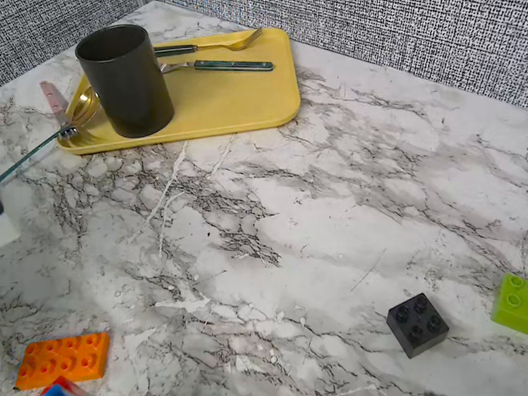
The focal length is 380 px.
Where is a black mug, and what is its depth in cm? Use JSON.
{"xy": [115, 75], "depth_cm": 41.9}
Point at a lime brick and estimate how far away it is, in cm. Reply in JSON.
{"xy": [520, 308], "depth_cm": 28.2}
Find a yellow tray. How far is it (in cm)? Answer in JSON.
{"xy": [221, 101], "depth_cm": 51.1}
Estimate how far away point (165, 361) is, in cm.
30.4
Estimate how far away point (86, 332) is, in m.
0.326
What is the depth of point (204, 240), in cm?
37.4
